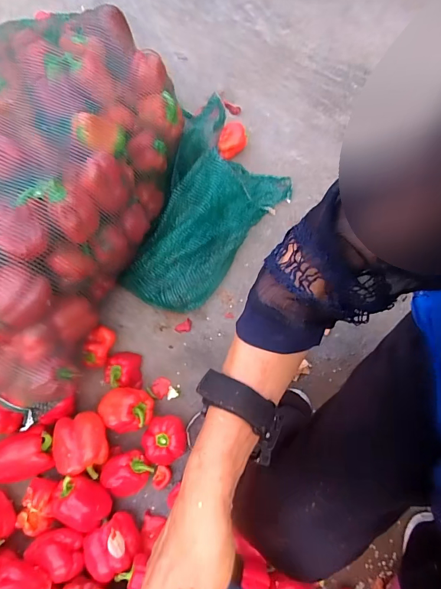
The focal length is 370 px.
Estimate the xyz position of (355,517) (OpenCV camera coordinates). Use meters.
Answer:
(0.111, 0.183, 0.300)

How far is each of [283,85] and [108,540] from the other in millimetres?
1128

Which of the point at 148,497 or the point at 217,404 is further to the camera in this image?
the point at 148,497

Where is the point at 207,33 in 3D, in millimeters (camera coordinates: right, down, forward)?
(-38, -752, 1110)

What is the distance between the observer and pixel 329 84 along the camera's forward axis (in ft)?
3.436

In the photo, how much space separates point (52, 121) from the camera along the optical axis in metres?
0.629

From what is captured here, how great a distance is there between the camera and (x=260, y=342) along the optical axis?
0.281m

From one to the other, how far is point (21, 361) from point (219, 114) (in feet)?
2.142

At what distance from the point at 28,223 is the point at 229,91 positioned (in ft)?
2.311

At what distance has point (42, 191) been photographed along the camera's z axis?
56.5cm

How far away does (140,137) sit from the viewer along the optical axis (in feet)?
2.298

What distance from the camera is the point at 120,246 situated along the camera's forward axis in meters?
0.652

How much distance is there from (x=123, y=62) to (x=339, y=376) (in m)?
0.739

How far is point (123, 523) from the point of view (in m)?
0.620

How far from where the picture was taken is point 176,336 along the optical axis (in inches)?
30.62

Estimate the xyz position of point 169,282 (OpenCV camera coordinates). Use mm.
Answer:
(-109, -24, 808)

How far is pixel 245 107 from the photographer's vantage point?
100.2cm

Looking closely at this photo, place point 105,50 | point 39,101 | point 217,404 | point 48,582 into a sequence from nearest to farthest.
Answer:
point 217,404 < point 48,582 < point 39,101 < point 105,50

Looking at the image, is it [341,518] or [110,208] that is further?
[110,208]

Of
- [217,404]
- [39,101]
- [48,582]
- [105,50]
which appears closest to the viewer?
[217,404]

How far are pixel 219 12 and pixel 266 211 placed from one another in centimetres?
74.3

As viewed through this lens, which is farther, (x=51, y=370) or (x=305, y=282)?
(x=51, y=370)

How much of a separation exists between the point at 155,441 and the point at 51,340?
25.1cm
